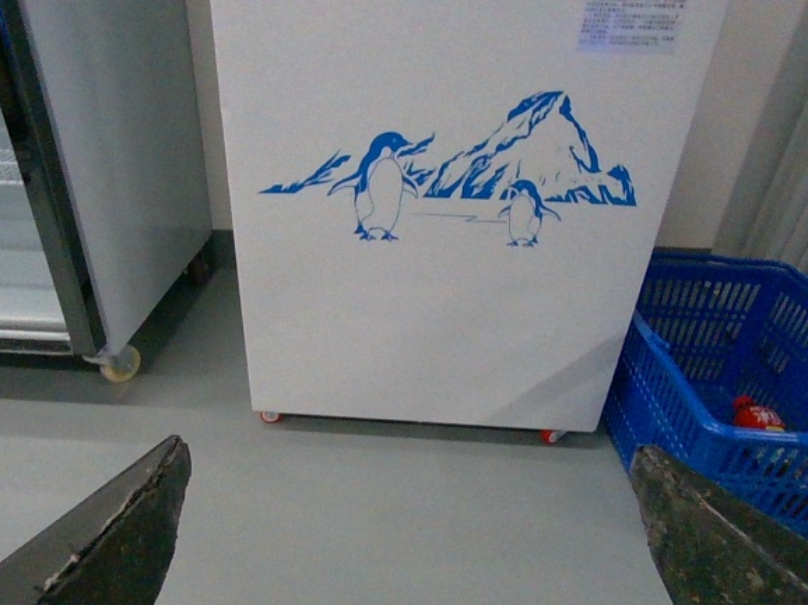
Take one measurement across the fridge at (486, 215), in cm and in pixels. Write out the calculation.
Physical size ≈ 49.5 cm
Opposite edges: (232, 215), (661, 215)
Size in the image = 661 − 232 = 429 px
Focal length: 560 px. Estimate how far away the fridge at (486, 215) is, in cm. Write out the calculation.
Depth = focal length × physical size / size in the image = 560 × 49.5 / 429 = 64.6 cm
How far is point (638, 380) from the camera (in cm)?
74.0
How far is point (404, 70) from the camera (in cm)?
57.0
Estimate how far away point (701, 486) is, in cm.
8.4
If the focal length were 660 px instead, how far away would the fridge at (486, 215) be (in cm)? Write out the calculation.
Depth = focal length × physical size / size in the image = 660 × 49.5 / 429 = 76.2 cm
